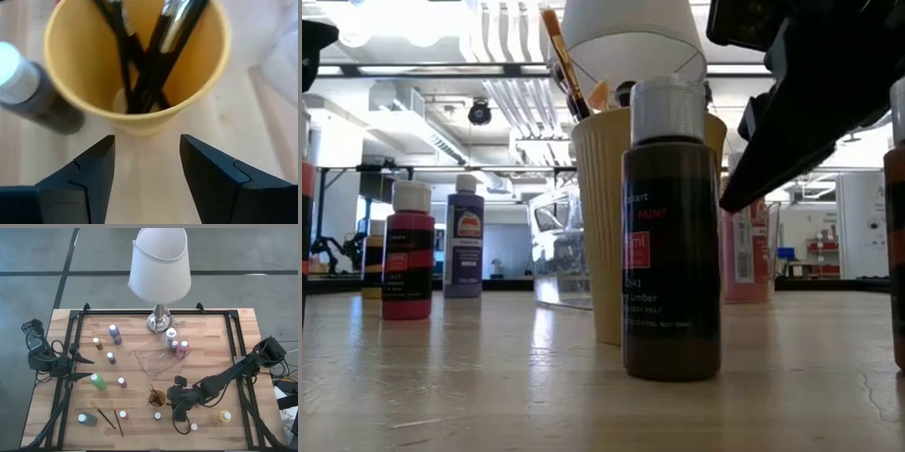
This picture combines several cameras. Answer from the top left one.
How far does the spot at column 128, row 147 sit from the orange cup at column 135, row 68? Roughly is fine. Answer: 3 inches
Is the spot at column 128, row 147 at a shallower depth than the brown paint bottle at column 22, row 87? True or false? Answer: False
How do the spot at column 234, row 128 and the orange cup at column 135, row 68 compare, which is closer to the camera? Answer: The orange cup at column 135, row 68
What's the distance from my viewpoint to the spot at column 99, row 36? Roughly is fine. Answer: 5 inches
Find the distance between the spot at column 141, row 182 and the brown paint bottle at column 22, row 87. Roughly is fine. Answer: 5 inches
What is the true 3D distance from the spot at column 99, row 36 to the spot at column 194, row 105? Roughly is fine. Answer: 4 inches
